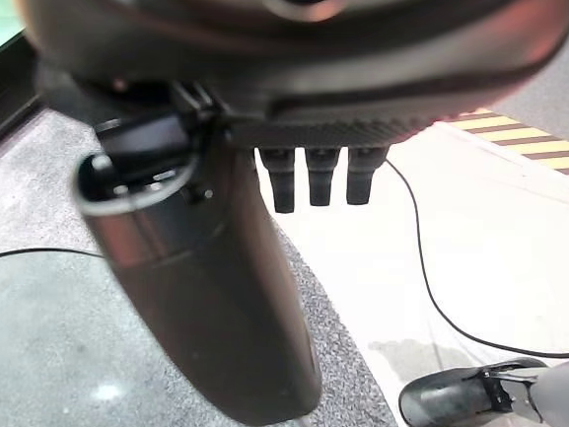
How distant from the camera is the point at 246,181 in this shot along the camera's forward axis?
0.201 feet

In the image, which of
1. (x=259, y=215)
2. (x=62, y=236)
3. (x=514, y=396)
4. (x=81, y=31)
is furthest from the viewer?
(x=62, y=236)

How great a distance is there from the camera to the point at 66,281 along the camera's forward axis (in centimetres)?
60.5

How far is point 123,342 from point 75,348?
93 millimetres

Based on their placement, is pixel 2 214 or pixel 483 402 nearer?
pixel 483 402

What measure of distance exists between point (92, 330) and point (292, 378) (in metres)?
0.603

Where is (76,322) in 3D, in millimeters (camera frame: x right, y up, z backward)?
(-385, -203, -551)

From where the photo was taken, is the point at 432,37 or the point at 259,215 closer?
the point at 432,37

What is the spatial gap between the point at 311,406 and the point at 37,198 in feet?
3.093

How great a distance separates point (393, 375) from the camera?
0.481 m

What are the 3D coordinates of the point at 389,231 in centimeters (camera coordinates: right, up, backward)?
(22.8, -3.8, -63.8)

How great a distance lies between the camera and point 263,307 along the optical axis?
0.063m

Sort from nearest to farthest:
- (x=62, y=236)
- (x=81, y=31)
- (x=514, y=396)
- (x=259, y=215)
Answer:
(x=81, y=31) < (x=259, y=215) < (x=514, y=396) < (x=62, y=236)

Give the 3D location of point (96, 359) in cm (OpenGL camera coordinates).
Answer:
(-32.5, -25.2, -50.9)

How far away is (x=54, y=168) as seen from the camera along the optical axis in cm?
82.9

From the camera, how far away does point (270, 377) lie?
2.76 inches

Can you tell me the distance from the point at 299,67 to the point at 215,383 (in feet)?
0.212

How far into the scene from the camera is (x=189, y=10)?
4.0 centimetres

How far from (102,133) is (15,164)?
3.666 feet

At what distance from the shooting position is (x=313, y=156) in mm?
125

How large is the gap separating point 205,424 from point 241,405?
0.455m

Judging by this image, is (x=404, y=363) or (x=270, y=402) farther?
(x=404, y=363)

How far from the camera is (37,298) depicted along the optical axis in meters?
0.602
